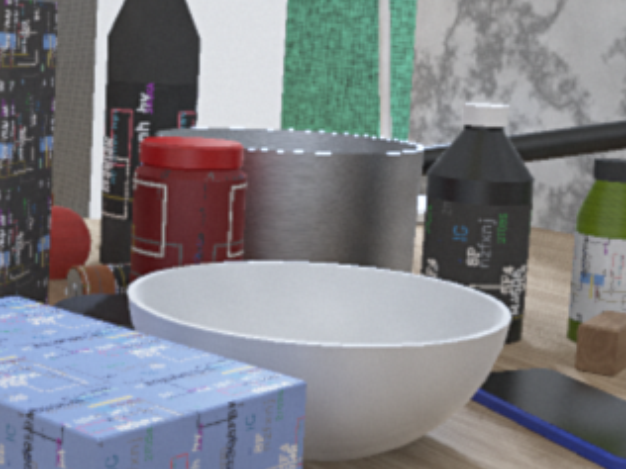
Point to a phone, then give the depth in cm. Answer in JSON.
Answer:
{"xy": [599, 424], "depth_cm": 60.2}

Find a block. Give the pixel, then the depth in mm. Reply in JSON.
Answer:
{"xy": [609, 343], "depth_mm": 720}

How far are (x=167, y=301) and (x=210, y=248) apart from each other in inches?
3.97

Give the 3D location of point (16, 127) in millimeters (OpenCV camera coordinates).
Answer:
(-167, -60, 663)

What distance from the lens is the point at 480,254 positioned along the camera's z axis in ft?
2.53

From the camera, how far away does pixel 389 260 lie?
84.3 centimetres

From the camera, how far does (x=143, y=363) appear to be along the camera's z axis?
456mm

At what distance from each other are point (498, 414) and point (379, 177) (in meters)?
0.23

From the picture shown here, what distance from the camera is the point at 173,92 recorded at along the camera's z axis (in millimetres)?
933

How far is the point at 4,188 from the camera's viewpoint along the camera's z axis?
2.151 feet

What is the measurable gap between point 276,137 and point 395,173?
0.600ft

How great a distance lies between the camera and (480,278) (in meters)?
0.77

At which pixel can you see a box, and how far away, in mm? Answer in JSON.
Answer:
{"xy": [60, 448], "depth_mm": 380}

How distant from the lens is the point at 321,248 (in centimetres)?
80.9

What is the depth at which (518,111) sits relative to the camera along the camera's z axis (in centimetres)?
133.7

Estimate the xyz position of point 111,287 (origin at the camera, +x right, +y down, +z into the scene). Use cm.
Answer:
(-13.2, 3.5, 78.2)
